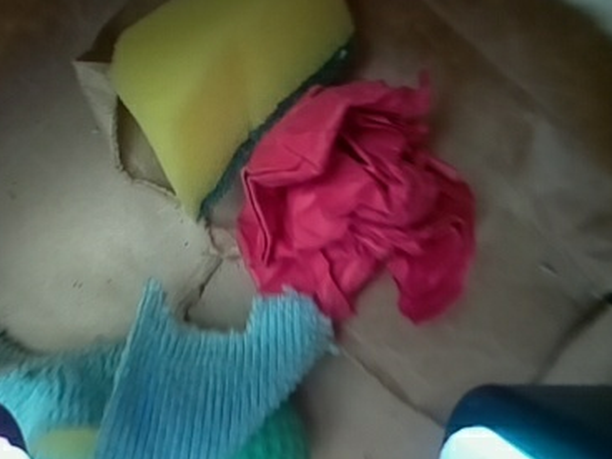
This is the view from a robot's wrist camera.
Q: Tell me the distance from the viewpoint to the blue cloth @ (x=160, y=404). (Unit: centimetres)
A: I'd say 11.1 centimetres.
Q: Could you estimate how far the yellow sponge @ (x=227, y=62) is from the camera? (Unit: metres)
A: 0.113 metres or so.
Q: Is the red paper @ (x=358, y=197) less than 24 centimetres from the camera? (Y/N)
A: Y
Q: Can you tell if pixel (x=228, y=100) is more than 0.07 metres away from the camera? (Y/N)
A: Y
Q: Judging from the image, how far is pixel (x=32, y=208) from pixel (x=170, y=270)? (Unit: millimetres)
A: That's roughly 45 millimetres.
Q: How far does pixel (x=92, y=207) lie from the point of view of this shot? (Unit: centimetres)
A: I'd say 15.1 centimetres.
